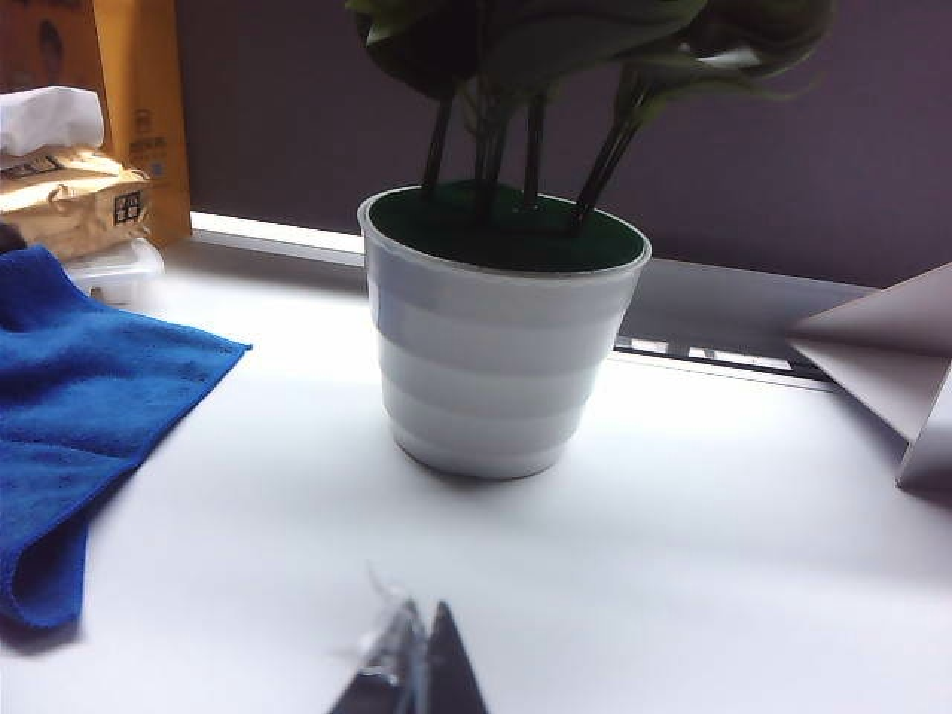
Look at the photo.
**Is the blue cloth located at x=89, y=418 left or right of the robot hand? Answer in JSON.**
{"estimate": "left"}

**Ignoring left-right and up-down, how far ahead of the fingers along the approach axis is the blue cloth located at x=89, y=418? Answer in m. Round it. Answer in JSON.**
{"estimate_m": 0.26}

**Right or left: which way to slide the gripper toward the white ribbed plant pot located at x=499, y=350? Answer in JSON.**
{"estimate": "right"}

